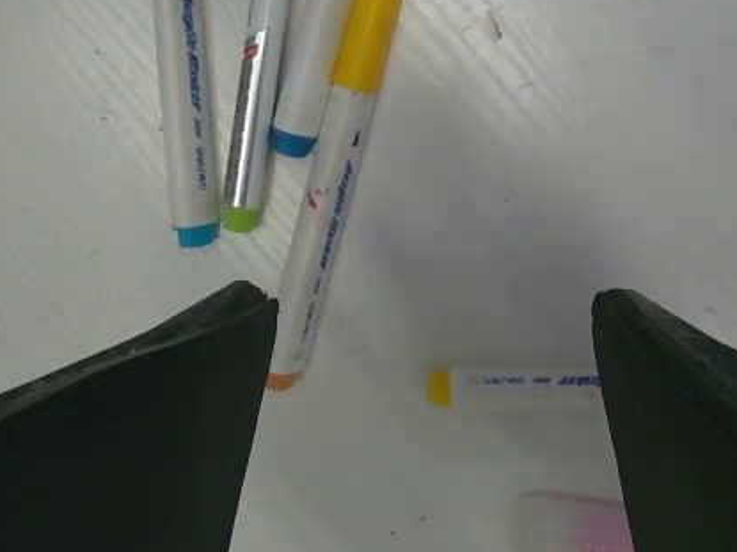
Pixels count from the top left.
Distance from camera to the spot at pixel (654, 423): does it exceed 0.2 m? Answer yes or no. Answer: no
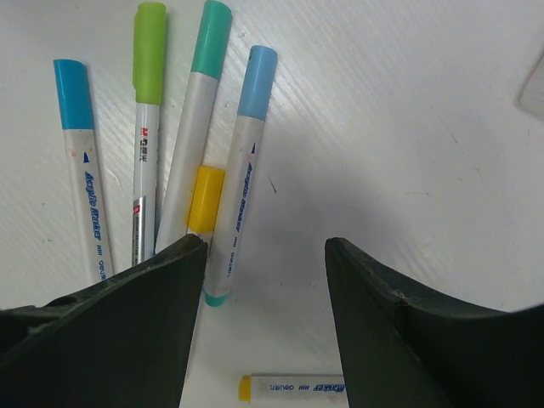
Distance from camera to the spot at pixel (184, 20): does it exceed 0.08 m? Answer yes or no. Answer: yes
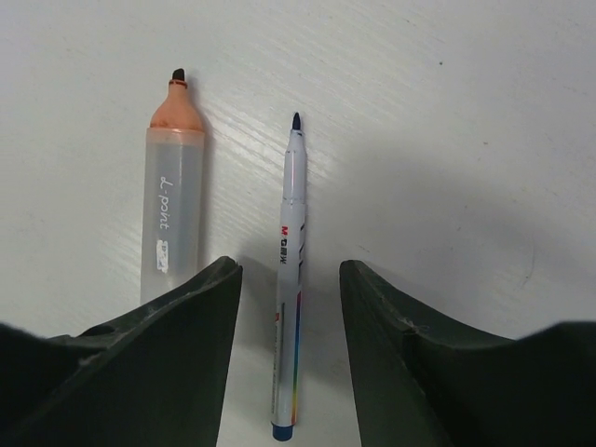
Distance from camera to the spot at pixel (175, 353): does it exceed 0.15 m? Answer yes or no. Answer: no
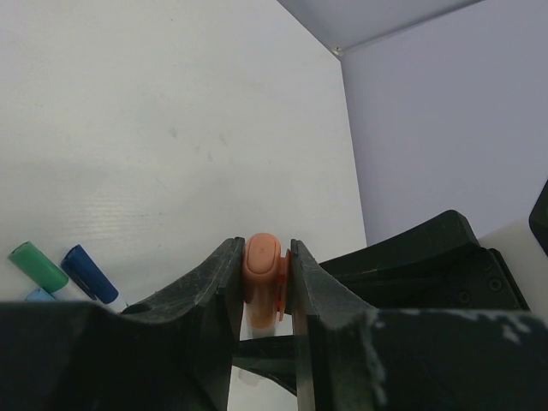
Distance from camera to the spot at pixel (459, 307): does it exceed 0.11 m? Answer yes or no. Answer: yes
